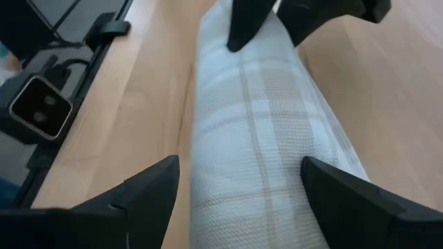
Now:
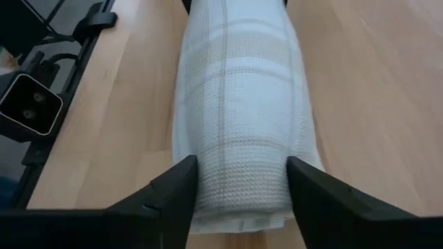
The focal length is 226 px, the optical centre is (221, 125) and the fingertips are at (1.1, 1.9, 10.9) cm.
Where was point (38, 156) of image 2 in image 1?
[43, 160]
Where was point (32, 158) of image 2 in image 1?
[37, 162]
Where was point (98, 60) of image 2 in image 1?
[109, 67]
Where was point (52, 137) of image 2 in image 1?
[58, 142]
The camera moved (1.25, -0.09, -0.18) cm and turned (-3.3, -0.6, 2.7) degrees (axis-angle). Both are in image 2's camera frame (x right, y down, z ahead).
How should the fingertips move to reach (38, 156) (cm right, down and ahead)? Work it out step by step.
In image 1: (43, 160)
Lens distortion: small
Without the rotation = (43, 160) rotated by (3.3, 0.6, -2.7) degrees = (50, 155)
Disparity in x = 50 - 38 = 12 px
Pixels from centre = 50 - 221 = -171 px
Depth = (focal length * move right - pixels from centre * move ahead) / disparity = (226 * 1.25 - (-171) * (-0.18)) / 12 = (282.5 - 30.78) / 12 = 251.72 / 12 = 21.0 cm
Right of the camera ~ -17.3 cm
Down from the camera ~ 2.9 cm
From the fingertips = (right, down, depth) - fingertips = (-17.3, 2.9, 21.0) - (1.1, 1.9, 10.9) = (-18.4, 1.0, 10.1) cm
Would the fingertips close on that exact spot? no
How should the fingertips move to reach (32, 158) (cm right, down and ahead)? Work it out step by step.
In image 1: (37, 162)
Lens distortion: small
Without the rotation = (37, 162) rotated by (3.3, 0.6, -2.7) degrees = (44, 157)
Disparity in x = 44 - 32 = 12 px
Pixels from centre = 44 - 221 = -177 px
Depth = (focal length * move right - pixels from centre * move ahead) / disparity = (226 * 1.25 - (-177) * (-0.18)) / 12 = (282.5 - 31.86) / 12 = 250.64 / 12 = 20.9 cm
Right of the camera ~ -17.7 cm
Down from the camera ~ 3.1 cm
From the fingertips = (right, down, depth) - fingertips = (-17.7, 3.1, 20.9) - (1.1, 1.9, 10.9) = (-18.8, 1.2, 10.0) cm
Would the fingertips close on that exact spot? no
